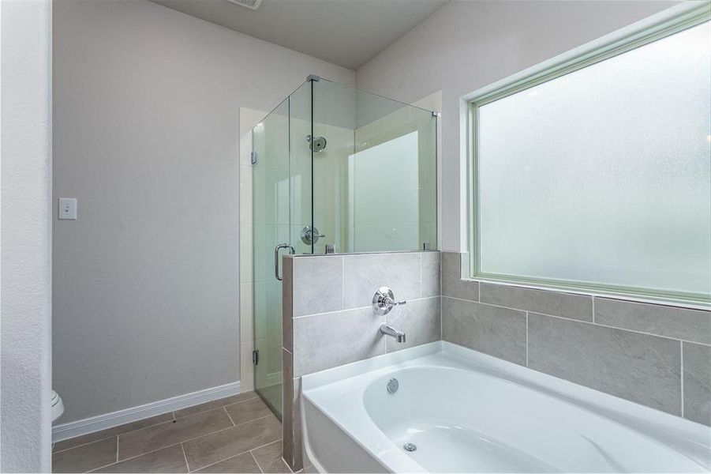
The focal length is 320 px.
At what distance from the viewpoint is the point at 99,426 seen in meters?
1.95

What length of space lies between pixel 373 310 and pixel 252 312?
110cm

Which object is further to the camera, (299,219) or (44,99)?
(299,219)

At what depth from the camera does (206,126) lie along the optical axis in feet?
7.52

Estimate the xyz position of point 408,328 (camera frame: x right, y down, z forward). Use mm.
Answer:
(320, 552, 1963)

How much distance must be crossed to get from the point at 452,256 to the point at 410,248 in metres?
0.27

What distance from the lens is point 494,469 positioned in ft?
4.80

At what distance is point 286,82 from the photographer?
2645 mm

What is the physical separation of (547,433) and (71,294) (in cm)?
261

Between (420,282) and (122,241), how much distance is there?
1.87m

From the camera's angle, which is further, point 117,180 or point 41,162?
point 117,180

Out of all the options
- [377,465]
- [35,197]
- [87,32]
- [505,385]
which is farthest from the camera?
[87,32]

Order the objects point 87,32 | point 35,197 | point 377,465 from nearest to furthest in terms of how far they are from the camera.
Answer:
1. point 35,197
2. point 377,465
3. point 87,32

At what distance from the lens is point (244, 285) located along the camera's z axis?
7.96ft

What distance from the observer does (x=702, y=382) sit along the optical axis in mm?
1141

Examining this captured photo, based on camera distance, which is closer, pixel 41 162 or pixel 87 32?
pixel 41 162

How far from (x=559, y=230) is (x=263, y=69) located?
2.35 metres

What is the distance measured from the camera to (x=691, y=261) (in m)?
1.24

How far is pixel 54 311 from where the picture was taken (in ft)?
6.06

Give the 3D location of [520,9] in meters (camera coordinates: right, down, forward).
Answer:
(0.86, -1.18, 1.69)

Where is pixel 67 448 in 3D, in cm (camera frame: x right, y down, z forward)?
(-158, 116, 178)

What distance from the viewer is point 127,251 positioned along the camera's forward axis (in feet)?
6.68

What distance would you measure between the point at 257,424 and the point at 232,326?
2.28 feet
